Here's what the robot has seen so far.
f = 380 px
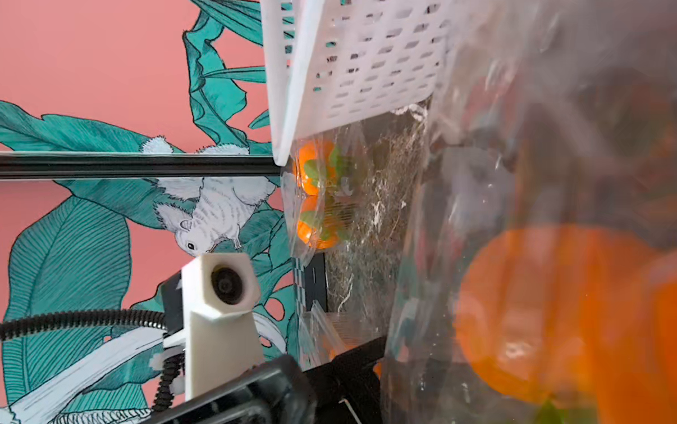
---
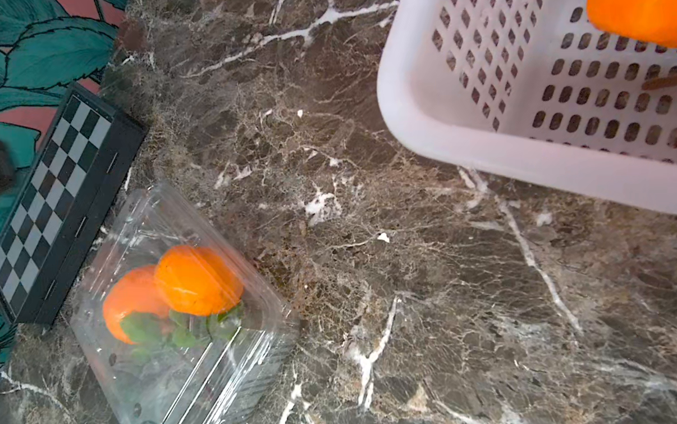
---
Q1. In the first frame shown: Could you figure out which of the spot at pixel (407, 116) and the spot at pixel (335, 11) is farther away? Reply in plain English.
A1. Between the spot at pixel (335, 11) and the spot at pixel (407, 116), the one that lies farther from the camera is the spot at pixel (407, 116).

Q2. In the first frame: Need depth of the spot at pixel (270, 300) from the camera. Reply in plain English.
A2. From where the picture was taken, the spot at pixel (270, 300) is about 759 mm away.

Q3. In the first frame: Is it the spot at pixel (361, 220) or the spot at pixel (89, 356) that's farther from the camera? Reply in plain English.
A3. Between the spot at pixel (361, 220) and the spot at pixel (89, 356), the object deeper in the scene is the spot at pixel (89, 356).

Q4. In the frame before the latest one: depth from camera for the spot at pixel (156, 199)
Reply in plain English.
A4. In camera coordinates, the spot at pixel (156, 199) has a depth of 780 mm.

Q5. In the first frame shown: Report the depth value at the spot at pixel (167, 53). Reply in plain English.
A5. The z-distance from the camera to the spot at pixel (167, 53) is 558 mm.

